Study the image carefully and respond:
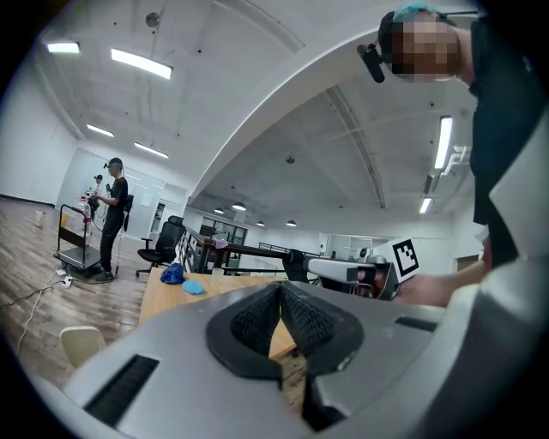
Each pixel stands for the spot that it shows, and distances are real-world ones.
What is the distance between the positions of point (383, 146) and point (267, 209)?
577.0 centimetres

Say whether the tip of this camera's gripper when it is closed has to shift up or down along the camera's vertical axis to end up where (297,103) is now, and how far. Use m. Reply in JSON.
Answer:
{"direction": "up", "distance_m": 0.945}

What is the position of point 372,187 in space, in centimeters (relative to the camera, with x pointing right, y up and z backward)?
(311.2, 95.2, -353.0)

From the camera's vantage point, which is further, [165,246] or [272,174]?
[272,174]

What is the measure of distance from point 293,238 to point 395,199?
4.786 meters

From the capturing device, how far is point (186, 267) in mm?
1759

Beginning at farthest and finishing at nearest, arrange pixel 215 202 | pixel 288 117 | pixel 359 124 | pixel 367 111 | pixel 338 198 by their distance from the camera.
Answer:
pixel 215 202 > pixel 338 198 > pixel 288 117 > pixel 359 124 > pixel 367 111

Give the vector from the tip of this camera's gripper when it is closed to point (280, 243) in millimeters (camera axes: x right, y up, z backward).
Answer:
(223, -1287, -6415)

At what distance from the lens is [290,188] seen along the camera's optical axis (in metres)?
4.828

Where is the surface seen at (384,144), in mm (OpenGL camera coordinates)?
(2258, 1505, -1993)

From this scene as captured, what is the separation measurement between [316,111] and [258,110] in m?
1.644

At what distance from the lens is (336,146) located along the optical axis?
2569 mm

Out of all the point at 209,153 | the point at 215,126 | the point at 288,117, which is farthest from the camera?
the point at 209,153

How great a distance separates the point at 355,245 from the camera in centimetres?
574.0

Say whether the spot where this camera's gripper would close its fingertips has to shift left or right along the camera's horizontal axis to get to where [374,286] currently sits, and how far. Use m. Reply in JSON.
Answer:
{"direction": "right", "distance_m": 0.149}

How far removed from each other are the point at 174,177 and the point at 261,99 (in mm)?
4244

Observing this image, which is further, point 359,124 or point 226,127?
point 226,127

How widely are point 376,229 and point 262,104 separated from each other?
6.083m

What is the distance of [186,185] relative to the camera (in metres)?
4.437

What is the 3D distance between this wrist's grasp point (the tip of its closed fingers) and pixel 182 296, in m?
0.659

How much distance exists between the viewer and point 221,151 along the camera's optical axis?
1.608m

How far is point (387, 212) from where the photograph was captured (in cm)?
459.6

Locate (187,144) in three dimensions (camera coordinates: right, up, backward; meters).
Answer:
(-2.966, 2.448, -3.527)

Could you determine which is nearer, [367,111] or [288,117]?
[367,111]

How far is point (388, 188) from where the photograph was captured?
3338 millimetres

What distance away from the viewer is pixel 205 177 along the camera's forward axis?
2.597 meters

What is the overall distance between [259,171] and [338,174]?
2484mm
